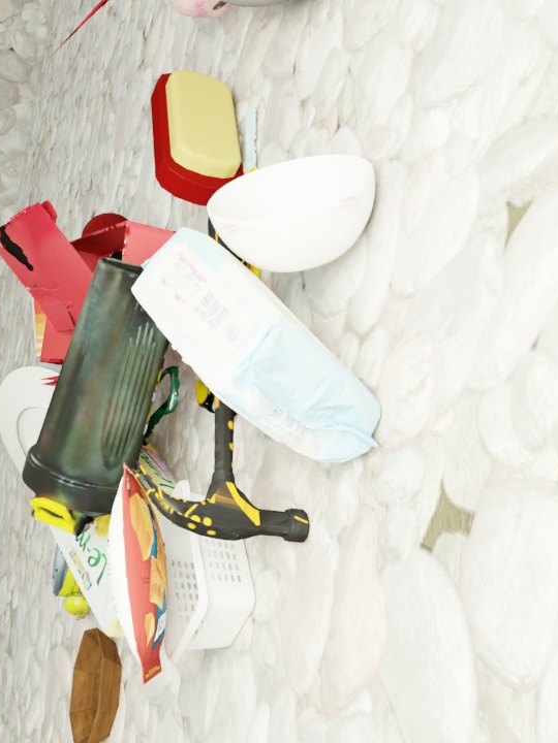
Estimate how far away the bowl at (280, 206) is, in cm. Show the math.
Opposite edges: (212, 229), (375, 189)
Real span across the line of sight ≈ 11.5 cm
Span in the image = √((375 - 212)² + (229 - 189)²) = 168 px
Focal length ≈ 950 px
Distance from the camera = focal length · real span / span in the image = 950 · 11.5 / 168 = 65.0 cm
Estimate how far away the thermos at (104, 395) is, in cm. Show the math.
Opposite edges: (141, 267), (48, 521)
Real span across the line of sight ≈ 22.0 cm
Span in the image = √((141 - 48)² + (521 - 267)²) = 270 px
Distance from the camera = focal length · real span / span in the image = 950 · 22.0 / 270 = 77.4 cm
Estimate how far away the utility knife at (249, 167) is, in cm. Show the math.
Opposite edges: (249, 105), (252, 271)
Real span across the line of sight ≈ 15.1 cm
Span in the image = √((252 - 249)² + (271 - 105)²) = 166 px
Distance from the camera = focal length · real span / span in the image = 950 · 15.1 / 166 = 86.4 cm
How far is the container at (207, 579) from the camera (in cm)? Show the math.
Opposite edges: (168, 520), (173, 660)
Real span across the line of sight ≈ 11.1 cm
Span in the image = √((173 - 168)² + (660 - 520)²) = 140 px
Distance from the camera = focal length · real span / span in the image = 950 · 11.1 / 140 = 75.3 cm
